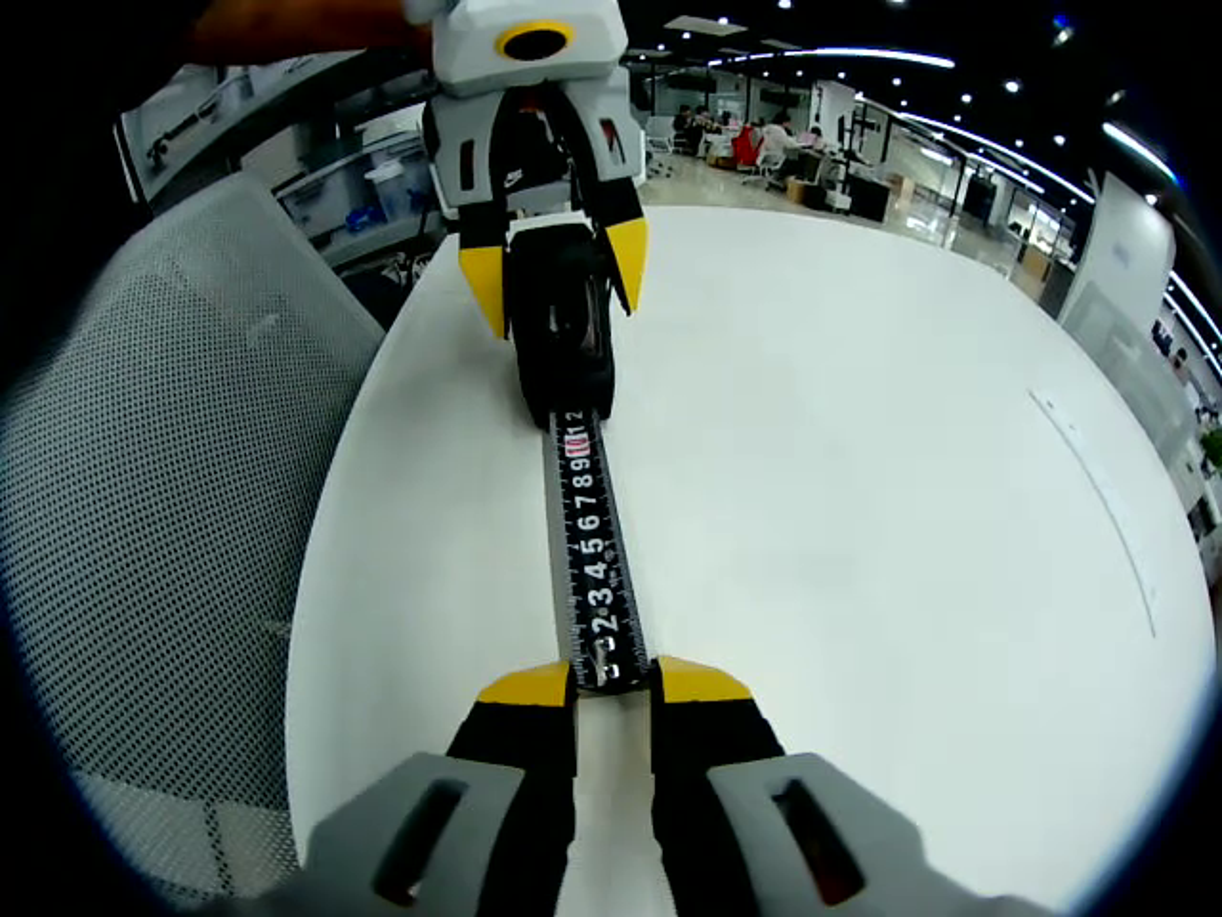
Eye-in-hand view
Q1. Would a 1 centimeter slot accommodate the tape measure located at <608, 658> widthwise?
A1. no

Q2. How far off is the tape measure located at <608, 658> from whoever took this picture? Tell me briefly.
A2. 11.8 centimeters from the camera.

